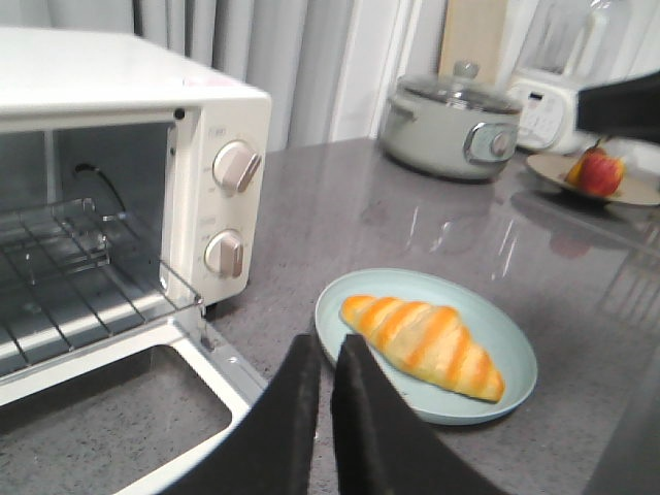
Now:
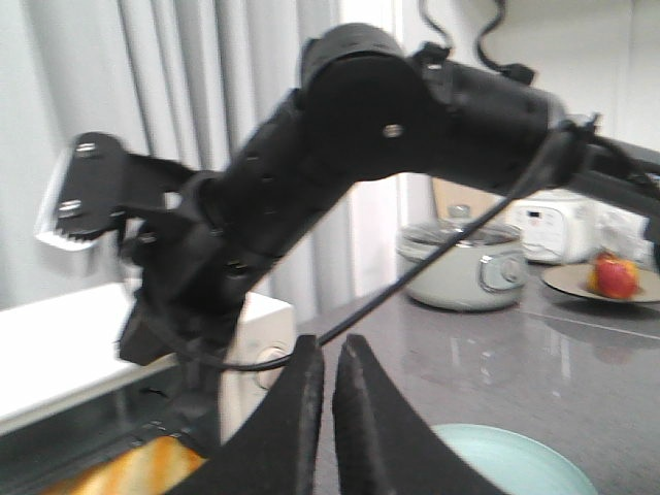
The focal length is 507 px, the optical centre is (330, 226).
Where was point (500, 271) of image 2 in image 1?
[489, 142]
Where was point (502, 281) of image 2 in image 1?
[488, 152]
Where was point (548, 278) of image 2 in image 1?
[531, 163]
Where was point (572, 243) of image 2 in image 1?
[563, 135]
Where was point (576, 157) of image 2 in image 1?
moved
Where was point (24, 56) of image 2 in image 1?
out of view
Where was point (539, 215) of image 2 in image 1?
[541, 97]
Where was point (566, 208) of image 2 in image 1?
[569, 97]
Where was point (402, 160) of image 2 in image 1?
moved
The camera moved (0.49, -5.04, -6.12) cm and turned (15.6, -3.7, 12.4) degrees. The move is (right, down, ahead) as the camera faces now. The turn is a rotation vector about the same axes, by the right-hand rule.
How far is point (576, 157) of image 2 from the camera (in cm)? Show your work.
In image 1: it moved, so can't triangulate
Depth ~ 24.9 cm
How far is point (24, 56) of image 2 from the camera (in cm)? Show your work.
In image 1: out of view, so can't triangulate
Depth ~ 57.8 cm
